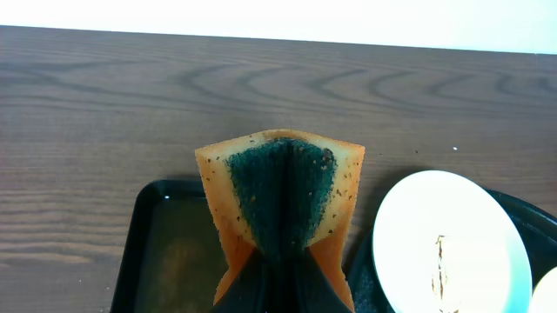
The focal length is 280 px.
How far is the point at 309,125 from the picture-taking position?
397 mm

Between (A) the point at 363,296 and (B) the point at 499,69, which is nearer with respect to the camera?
(A) the point at 363,296

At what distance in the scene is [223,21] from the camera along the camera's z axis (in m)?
0.438

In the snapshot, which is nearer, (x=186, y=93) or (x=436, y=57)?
(x=186, y=93)

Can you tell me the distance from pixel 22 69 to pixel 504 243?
653mm

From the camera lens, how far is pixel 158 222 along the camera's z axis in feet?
0.998

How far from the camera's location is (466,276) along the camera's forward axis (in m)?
0.306

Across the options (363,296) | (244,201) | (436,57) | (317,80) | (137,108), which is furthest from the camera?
(436,57)

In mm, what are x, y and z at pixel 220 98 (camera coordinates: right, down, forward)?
(-86, -83, 402)

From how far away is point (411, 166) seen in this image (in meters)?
0.382

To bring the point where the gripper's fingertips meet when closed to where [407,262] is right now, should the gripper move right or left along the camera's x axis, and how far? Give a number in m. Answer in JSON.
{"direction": "right", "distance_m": 0.137}

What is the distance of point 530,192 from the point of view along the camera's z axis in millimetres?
385

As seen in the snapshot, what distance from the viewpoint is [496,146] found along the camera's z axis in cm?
41.8

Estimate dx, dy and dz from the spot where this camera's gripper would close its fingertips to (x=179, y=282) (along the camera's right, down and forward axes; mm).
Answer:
(-100, 91, 185)

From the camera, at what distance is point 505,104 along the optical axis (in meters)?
0.464

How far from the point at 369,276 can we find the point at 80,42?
1.686 feet

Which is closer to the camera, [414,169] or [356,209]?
[356,209]

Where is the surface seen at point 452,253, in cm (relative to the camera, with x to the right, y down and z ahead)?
(19.1, 10.8, 31.3)

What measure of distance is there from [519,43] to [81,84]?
73.6cm

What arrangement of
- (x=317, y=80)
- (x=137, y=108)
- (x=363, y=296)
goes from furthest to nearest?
(x=317, y=80)
(x=137, y=108)
(x=363, y=296)

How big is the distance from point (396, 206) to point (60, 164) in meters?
0.389

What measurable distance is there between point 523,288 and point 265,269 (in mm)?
361

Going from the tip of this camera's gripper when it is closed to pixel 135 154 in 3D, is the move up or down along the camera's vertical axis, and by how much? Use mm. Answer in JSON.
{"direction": "up", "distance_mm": 37}

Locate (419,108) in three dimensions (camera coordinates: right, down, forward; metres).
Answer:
(0.214, -0.076, 0.437)

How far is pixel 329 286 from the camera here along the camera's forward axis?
0.065 meters

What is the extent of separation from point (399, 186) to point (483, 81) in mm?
326

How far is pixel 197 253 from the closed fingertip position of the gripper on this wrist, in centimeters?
22.7
